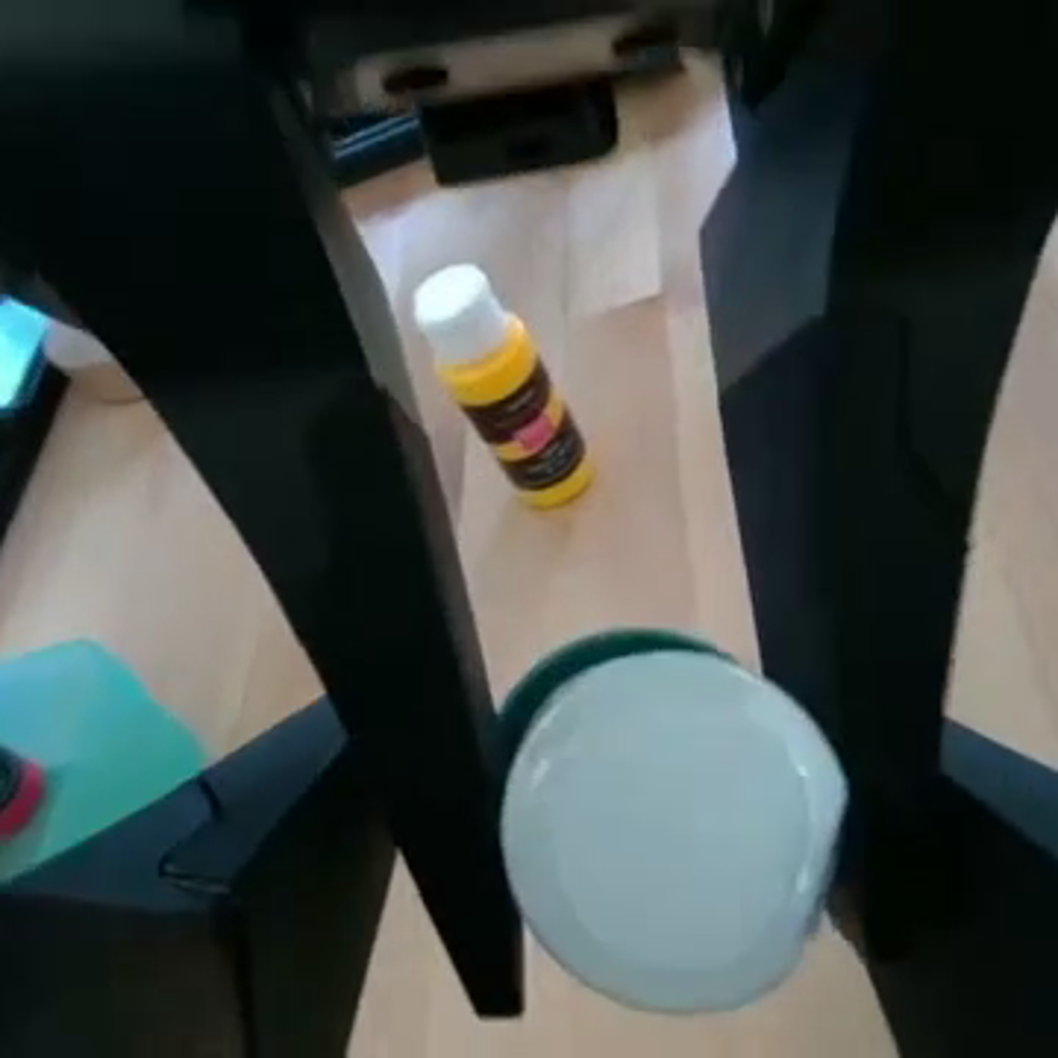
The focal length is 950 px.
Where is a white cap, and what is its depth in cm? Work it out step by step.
Pixel: (671, 812)
Edges: (631, 1002), (705, 657)
Span in the image = √((705 - 631)² + (1002 - 657)²) = 353 px
Actual span ≈ 2.8 cm
Depth = focal length × actual span / span in the image = 950 × 2.8 / 353 = 7.5 cm
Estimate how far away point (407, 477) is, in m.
0.070
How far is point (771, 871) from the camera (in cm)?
7.5
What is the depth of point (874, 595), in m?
0.075
